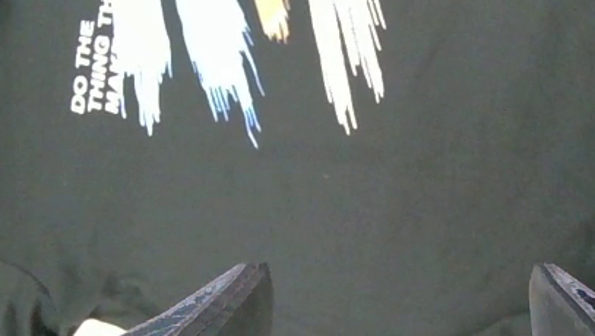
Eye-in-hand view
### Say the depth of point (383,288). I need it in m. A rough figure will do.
0.30 m.

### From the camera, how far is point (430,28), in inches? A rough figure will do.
12 in.

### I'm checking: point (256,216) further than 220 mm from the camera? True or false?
True.

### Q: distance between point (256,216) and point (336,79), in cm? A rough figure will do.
9 cm.

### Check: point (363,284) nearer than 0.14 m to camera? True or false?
False.

